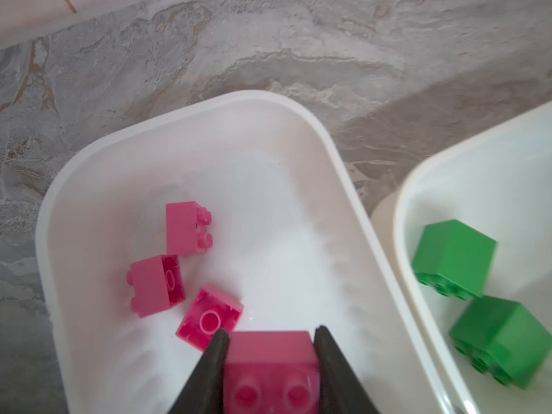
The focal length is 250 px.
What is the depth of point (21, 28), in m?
0.240
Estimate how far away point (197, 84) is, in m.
0.217
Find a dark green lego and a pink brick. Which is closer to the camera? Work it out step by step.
Dark green lego: at (506, 343), depth: about 15.7 cm
Pink brick: at (271, 364), depth: about 7.4 cm
Comparison: 7.4 < 15.7
Closer to the camera: pink brick
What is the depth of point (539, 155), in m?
0.215
